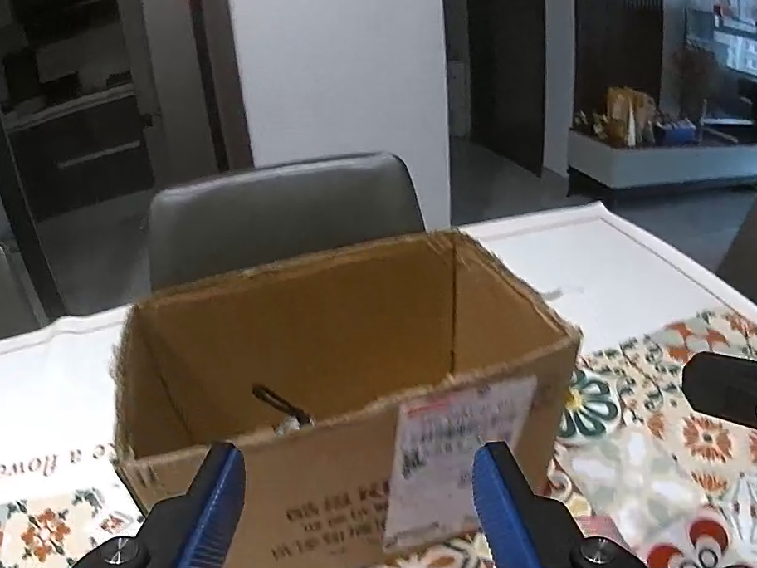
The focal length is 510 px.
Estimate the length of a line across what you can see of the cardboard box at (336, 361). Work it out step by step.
Actual size ≈ 19.8 cm
Edges: (309, 256), (388, 556)
Size in pixels = √((388 − 309)² + (556 − 256)²) = 310 px
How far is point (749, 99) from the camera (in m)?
2.42
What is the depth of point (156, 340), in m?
0.32
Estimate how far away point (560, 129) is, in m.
2.49
